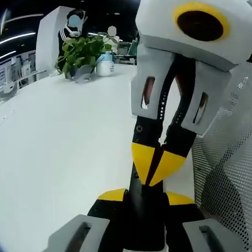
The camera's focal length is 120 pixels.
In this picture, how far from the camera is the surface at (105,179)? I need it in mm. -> 135 mm.
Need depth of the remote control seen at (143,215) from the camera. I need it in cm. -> 7.8 cm.
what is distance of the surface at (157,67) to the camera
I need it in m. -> 0.080 m.
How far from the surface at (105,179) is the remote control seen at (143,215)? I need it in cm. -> 6.9 cm.
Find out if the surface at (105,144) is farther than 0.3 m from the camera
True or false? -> False.
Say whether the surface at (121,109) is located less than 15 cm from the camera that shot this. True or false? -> False.
